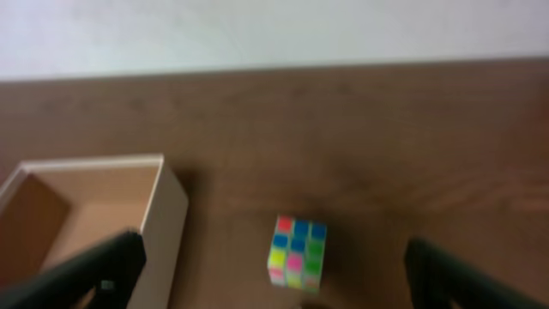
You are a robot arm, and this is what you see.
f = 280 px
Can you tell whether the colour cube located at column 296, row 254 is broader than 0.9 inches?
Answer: Yes
